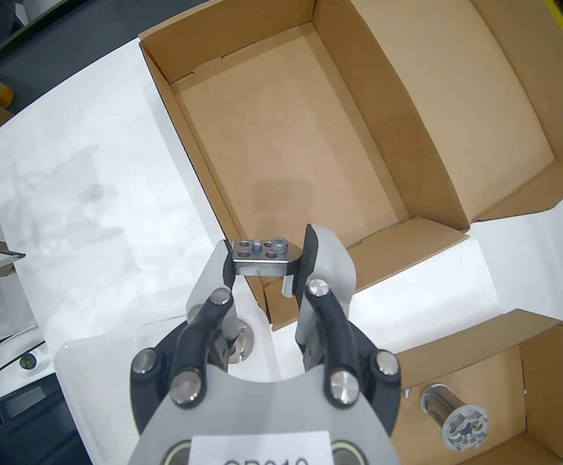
(1) From where the camera stands, is the spot at column 56, row 164 or the spot at column 162, row 76 closer?
Solution: the spot at column 162, row 76
(2) Which object has the greater depth, the ribbed metal cylinder located at column 457, row 420 or the small metal block located at column 258, row 257?
Solution: the ribbed metal cylinder
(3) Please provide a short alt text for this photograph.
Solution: A robotic gripper holds a small part with holes near the edge of an open, empty box.
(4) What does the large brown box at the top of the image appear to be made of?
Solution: Brown cardboard
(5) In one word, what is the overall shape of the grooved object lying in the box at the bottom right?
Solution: Cylindrical
(6) Looking at this photo, what's the depth of the spot at column 232, row 260?
Solution: 11.2 cm
(7) From the viewpoint of this shot, is the spot at column 312, row 188 under 40 cm away?
Solution: yes
